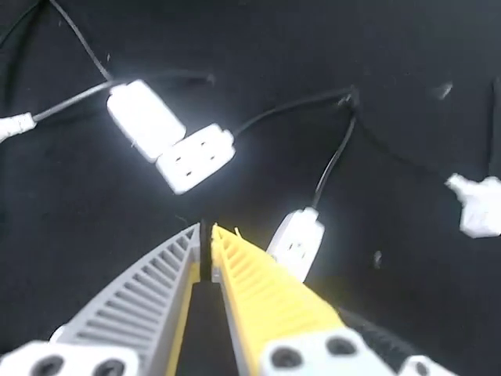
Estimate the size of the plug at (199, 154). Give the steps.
Actual span ≈ 5.8 cm
Edge pixels: (165, 178), (230, 134)
Span in the image = √((230 − 165)² + (178 − 134)²) = 78 px
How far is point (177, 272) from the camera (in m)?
0.100
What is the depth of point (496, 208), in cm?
31.8
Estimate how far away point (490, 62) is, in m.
0.398
